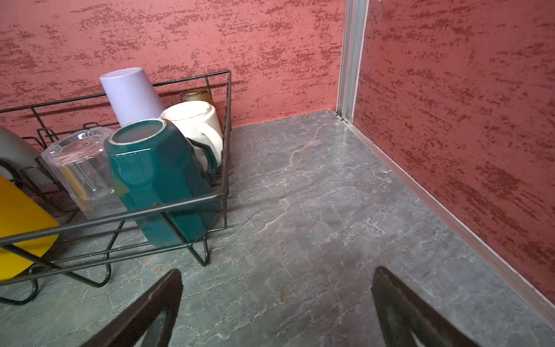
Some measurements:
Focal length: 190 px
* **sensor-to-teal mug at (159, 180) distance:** 166 mm.
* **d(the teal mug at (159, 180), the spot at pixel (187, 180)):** 24 mm.
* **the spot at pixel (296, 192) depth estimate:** 289 mm.
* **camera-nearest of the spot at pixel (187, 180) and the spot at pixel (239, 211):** The spot at pixel (187, 180).
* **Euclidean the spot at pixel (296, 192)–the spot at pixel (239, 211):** 86 mm.
